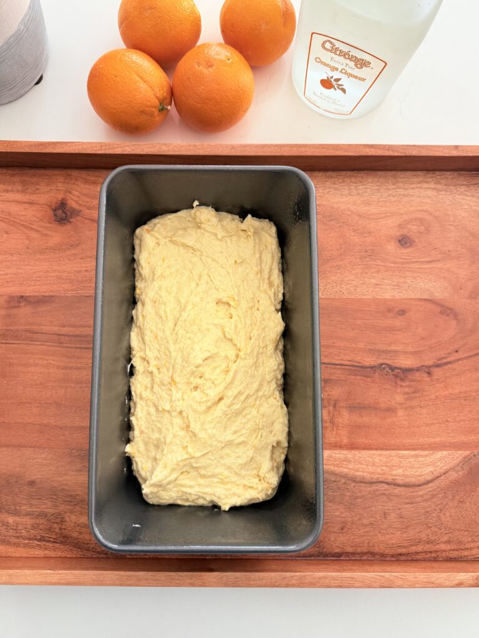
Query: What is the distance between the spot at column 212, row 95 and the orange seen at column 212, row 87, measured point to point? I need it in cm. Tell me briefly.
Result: About 0.5 centimeters, straight-line.
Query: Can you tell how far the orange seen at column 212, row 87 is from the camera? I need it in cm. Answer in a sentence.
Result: The depth is 57.8 centimeters.
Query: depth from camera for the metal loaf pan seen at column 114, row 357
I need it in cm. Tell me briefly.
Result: Close to 54.1 centimeters.
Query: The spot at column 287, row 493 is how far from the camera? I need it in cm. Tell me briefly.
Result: Roughly 54.5 centimeters from the viewpoint.
